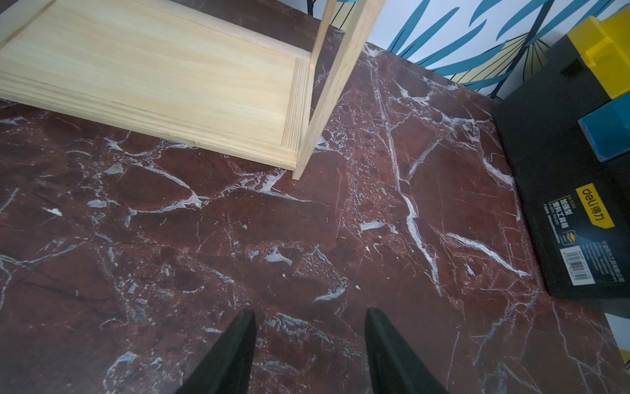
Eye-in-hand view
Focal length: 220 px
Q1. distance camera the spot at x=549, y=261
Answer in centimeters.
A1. 29.3

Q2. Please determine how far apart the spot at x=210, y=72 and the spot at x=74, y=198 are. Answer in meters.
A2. 0.171

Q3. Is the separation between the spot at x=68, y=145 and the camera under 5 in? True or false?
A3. False

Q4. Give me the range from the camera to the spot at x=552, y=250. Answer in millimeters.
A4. 293

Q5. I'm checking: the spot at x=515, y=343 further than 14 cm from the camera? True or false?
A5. True

